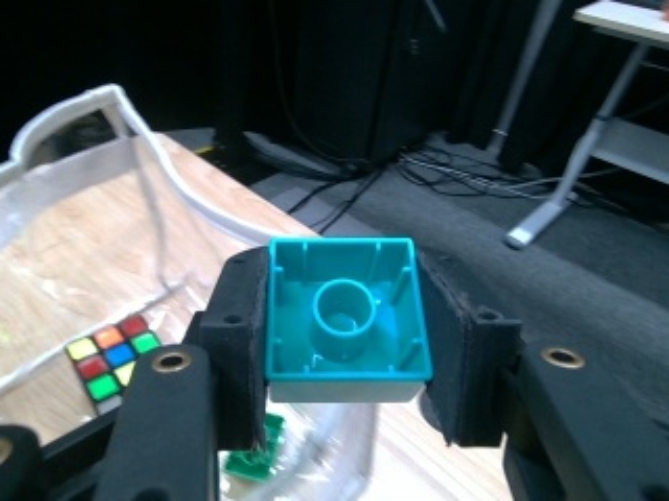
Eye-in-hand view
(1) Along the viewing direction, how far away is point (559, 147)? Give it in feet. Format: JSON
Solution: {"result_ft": 6.3}
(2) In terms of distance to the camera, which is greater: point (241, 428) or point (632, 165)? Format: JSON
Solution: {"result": "point (632, 165)"}
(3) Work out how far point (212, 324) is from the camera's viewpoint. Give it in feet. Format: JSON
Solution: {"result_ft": 0.2}
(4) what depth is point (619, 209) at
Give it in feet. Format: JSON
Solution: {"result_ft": 6.2}
